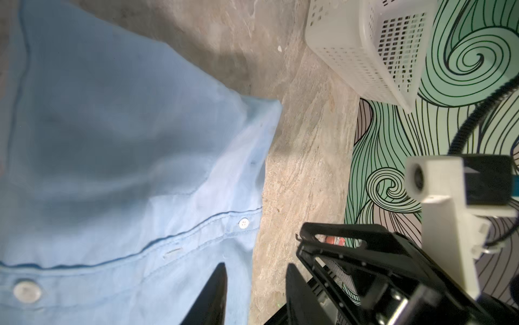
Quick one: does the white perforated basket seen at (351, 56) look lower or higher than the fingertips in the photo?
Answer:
higher
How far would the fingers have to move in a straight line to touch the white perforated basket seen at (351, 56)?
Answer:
11.6 in
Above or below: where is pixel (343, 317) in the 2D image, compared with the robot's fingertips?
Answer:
below
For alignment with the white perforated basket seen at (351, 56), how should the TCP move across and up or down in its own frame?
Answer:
right 5.5 in; up 4.1 in
